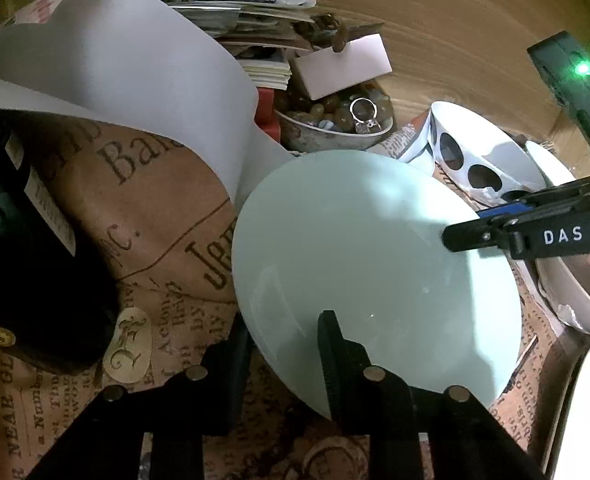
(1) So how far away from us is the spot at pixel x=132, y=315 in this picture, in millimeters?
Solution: about 120 mm
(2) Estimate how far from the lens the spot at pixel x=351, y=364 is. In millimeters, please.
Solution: about 83 mm
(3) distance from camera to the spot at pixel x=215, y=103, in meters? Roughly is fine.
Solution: about 0.11 m
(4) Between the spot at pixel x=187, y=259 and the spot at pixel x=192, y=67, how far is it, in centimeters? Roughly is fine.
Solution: about 8 cm
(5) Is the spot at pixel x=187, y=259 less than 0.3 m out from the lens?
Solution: yes
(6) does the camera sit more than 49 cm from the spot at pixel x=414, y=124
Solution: no
